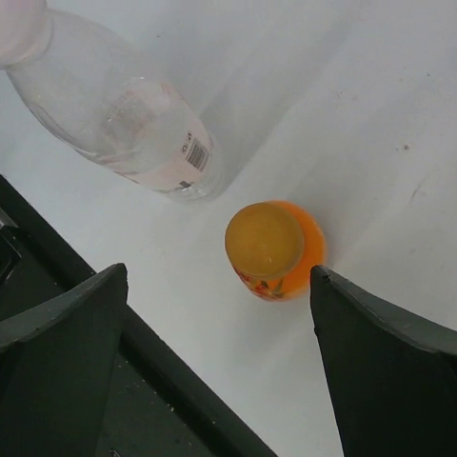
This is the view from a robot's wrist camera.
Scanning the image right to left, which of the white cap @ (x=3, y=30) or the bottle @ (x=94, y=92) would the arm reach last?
the white cap

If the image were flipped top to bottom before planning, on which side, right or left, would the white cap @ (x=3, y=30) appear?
left

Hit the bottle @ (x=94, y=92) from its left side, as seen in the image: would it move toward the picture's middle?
yes

